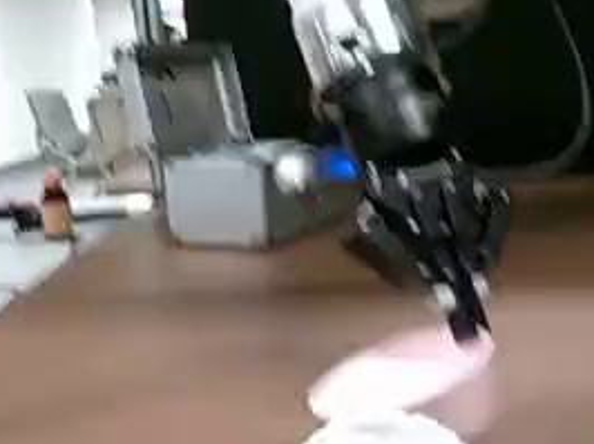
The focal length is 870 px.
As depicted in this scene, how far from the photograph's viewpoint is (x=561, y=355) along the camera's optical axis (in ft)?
2.291

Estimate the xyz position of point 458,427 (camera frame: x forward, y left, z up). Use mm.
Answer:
(587, -112, -143)

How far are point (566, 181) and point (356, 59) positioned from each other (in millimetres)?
1075

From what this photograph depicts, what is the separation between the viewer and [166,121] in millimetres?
1290

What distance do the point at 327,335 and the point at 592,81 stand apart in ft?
3.539

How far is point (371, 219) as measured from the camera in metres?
0.606

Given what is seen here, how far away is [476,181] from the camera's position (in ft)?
1.956

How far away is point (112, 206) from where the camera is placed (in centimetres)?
163.7

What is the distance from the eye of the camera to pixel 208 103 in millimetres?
1388

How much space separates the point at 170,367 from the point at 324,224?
595 millimetres

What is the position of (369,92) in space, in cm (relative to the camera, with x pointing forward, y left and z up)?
(61.0, -5.2, 9.0)

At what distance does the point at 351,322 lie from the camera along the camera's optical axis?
0.841 m

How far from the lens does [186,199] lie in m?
1.235

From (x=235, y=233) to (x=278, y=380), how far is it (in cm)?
51.3

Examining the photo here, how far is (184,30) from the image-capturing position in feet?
5.669

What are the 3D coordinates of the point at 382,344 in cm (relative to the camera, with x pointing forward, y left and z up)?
(77.1, -7.8, -11.0)

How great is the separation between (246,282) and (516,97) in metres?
0.871

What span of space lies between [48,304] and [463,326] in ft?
1.879
